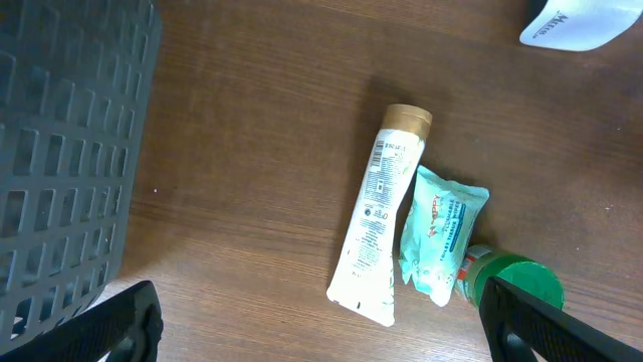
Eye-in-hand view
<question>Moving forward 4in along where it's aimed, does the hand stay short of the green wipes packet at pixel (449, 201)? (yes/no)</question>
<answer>Yes</answer>
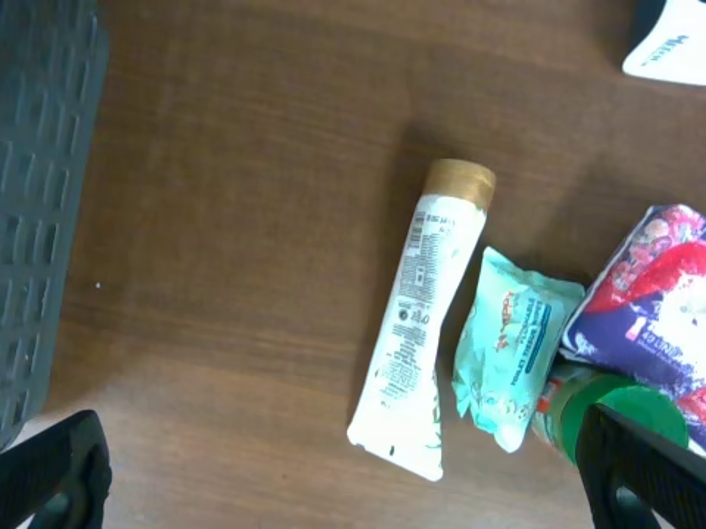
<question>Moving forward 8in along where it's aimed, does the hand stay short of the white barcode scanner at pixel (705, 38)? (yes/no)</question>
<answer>Yes</answer>
